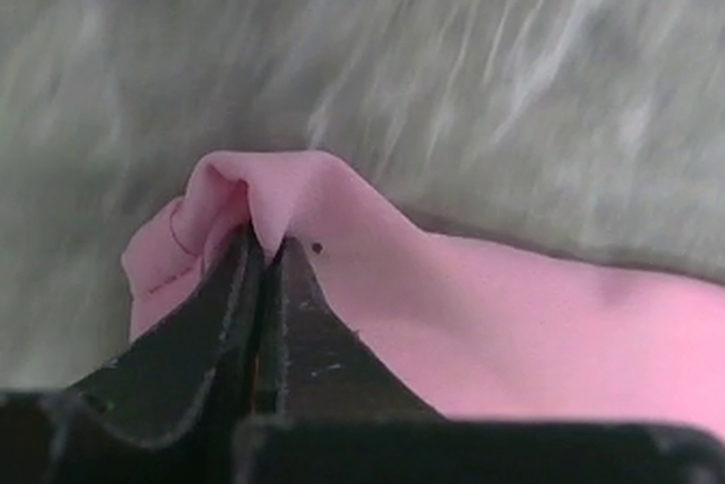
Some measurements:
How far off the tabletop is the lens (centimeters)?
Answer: 13.9
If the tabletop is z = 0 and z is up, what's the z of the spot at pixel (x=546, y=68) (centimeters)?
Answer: 0.0
